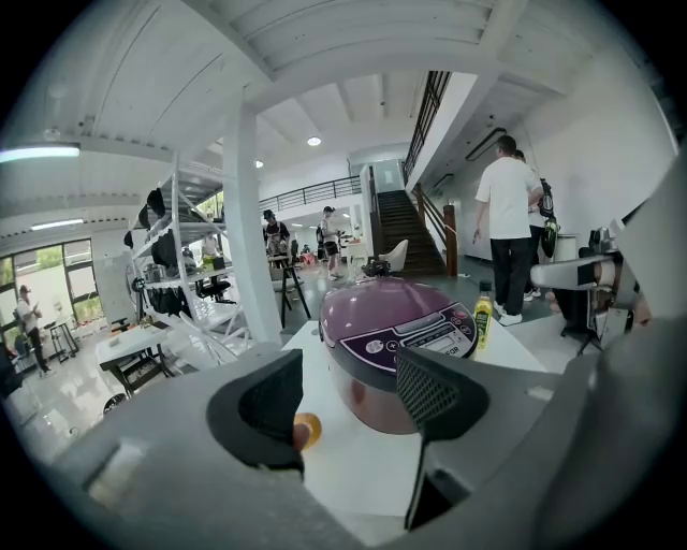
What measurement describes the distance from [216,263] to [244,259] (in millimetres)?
520

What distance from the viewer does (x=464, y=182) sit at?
11.053 ft

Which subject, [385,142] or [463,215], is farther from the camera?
[385,142]

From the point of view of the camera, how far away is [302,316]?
1.925 m

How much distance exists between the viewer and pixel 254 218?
4.228 ft

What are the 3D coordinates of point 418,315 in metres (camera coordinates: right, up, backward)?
(0.108, -0.065, -0.222)

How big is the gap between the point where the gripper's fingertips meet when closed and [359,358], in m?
0.090

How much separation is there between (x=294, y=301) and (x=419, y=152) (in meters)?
4.535

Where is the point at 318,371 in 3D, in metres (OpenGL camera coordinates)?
(-0.076, -0.287, -0.417)

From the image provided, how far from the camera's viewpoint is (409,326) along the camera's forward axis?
206mm

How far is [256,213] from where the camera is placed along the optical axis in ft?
4.258

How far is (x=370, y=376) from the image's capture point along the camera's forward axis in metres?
0.172

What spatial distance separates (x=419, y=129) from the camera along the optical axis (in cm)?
298.9

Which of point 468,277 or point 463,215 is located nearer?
point 468,277

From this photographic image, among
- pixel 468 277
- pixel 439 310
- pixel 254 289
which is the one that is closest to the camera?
pixel 439 310

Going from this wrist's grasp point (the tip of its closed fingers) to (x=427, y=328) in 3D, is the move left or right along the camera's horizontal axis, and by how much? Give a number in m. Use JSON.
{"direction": "right", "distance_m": 0.104}

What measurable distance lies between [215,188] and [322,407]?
1.956 m

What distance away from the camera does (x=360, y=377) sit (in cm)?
18.5

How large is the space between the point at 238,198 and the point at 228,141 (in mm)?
625

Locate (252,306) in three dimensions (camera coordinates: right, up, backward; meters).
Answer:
(-0.808, -0.311, -1.289)

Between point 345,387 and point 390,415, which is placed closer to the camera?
point 390,415

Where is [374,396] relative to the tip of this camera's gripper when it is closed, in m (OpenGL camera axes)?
(0.031, -0.113, -0.071)

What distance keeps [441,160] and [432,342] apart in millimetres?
4378

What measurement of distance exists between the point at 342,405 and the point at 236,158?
1.725 meters

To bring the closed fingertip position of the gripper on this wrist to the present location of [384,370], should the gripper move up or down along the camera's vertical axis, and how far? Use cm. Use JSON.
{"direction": "down", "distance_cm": 5.7}

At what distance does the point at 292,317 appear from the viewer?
75.73 inches

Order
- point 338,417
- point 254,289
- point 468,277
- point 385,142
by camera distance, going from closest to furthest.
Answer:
point 338,417 < point 254,289 < point 468,277 < point 385,142
